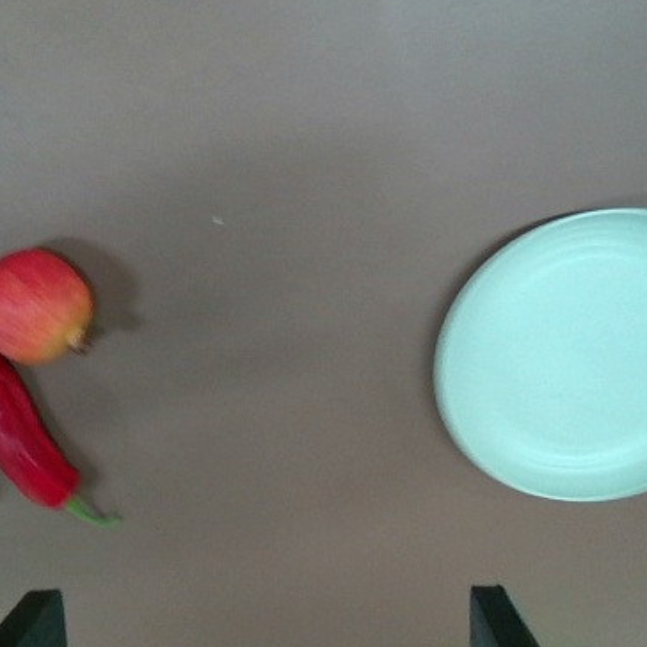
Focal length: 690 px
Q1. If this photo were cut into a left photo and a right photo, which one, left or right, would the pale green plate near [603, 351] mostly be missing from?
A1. left

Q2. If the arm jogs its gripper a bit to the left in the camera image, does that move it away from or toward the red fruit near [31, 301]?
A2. toward

